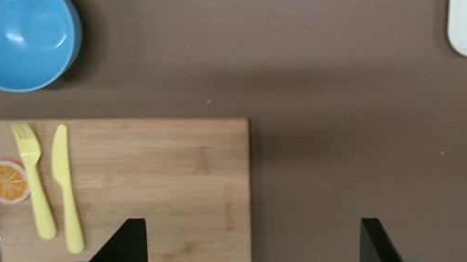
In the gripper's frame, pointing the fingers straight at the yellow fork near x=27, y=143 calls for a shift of 29.6 cm to the left and 2.9 cm down.
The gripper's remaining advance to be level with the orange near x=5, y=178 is 28.1 cm.
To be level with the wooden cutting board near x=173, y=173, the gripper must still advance 28.8 cm.
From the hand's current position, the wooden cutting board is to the left.
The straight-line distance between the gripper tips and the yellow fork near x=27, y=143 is 40.4 cm.
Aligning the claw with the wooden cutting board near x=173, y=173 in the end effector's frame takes 12.1 cm to the left and 7.0 cm down.
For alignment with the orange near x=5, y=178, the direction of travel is left.
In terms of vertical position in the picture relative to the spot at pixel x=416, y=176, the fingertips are further down.
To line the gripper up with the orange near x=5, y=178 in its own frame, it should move 33.2 cm to the left and 7.5 cm down.
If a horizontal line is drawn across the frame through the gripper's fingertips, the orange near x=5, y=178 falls above it.
